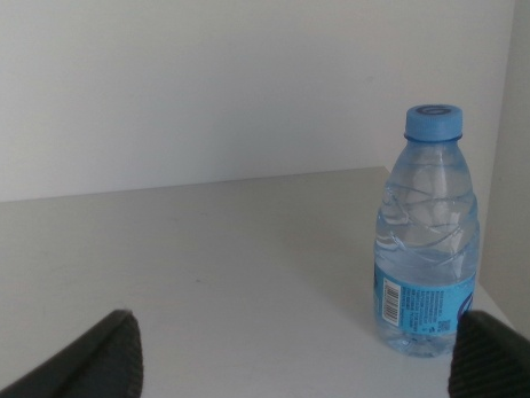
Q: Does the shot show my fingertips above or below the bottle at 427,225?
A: Below
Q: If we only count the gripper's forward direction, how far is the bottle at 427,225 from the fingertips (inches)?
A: 7.5 in
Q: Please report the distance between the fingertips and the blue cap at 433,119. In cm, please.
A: 21.6 cm
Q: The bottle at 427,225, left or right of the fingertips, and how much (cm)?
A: Right by 8.8 cm
